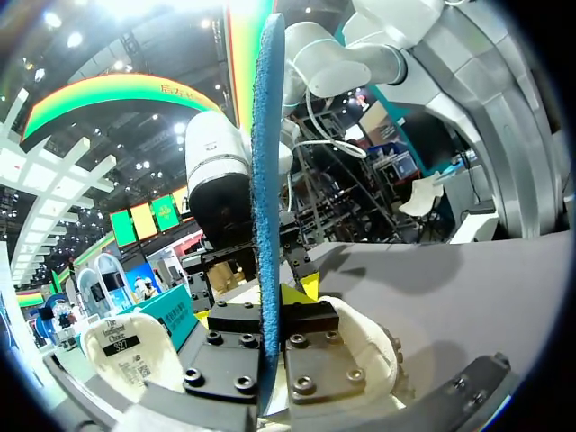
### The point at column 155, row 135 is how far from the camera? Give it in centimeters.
452.3 cm

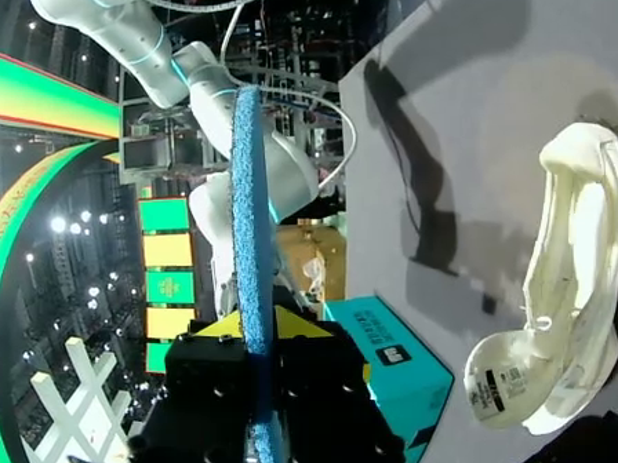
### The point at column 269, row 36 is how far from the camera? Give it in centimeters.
194.5 cm

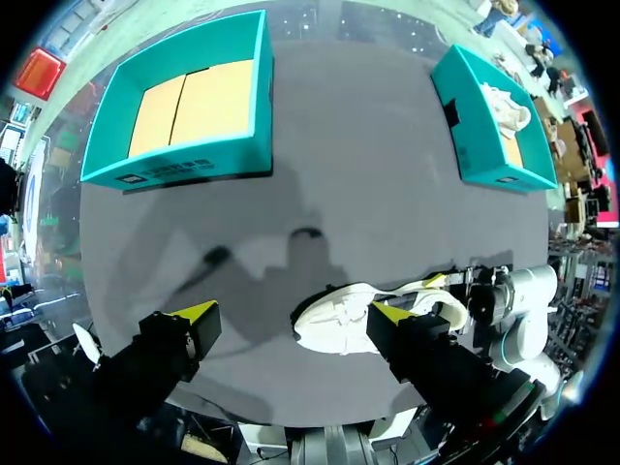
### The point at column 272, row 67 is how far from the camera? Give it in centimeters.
33.0 cm

